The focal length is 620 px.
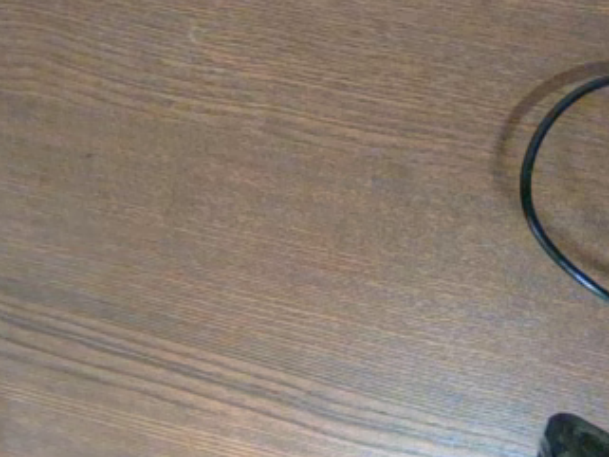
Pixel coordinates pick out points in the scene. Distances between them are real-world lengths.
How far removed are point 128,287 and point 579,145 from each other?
283 millimetres

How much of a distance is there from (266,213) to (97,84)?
13.4 centimetres

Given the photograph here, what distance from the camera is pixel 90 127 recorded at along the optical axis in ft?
1.228

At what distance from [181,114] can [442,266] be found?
7.19 inches

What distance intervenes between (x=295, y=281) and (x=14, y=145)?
0.197 metres

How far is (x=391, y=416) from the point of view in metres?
0.375

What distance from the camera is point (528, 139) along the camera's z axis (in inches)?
14.77

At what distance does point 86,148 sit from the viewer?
0.374 metres

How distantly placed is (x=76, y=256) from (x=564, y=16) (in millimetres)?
328

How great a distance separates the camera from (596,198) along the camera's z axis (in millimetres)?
375

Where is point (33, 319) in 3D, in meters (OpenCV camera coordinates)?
(-0.171, 0.057, 0.374)

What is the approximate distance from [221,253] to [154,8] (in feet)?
0.520

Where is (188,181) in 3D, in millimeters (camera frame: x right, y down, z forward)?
(-72, -29, 374)

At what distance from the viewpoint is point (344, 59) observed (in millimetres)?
375

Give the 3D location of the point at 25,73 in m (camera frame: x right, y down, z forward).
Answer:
(-0.178, -0.099, 0.374)

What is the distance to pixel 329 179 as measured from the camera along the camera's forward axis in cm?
37.5

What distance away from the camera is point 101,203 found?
14.73 inches

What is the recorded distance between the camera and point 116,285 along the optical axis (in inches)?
14.73
